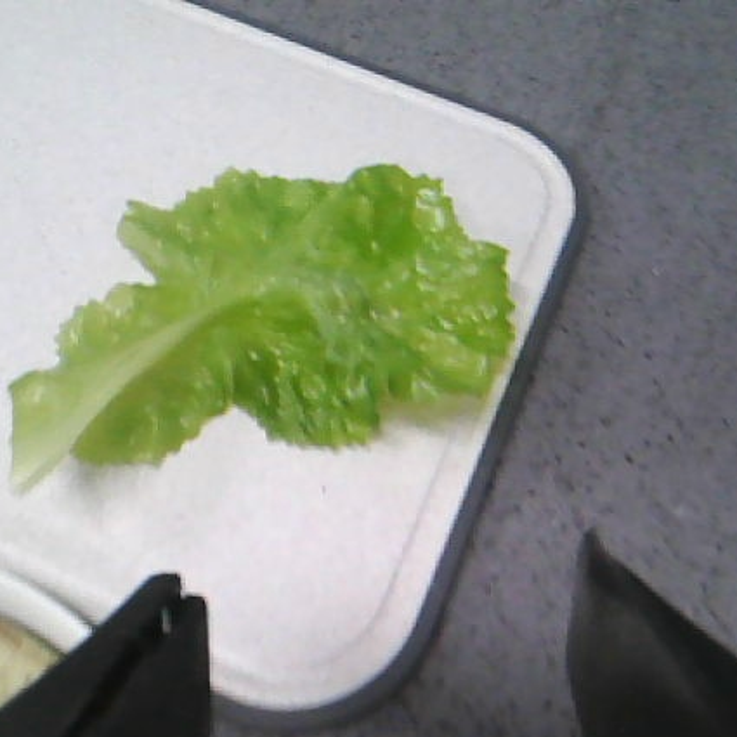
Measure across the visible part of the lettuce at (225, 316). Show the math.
Actual size ≈ 14.2 cm
Endpoints: (57, 338), (508, 280)
Size in the image = √((508 − 57)² + (338 − 280)²) = 455 px
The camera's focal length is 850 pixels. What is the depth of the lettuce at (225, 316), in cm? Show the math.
Distance = focal length × actual size / size in the image = 850 × 14.2 / 455 = 26.5 cm
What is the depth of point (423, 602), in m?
0.24
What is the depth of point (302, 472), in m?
0.26
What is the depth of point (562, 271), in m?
0.32
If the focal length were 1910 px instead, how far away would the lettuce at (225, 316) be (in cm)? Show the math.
Distance = focal length × actual size / size in the image = 1910 × 14.2 / 455 = 59.6 cm
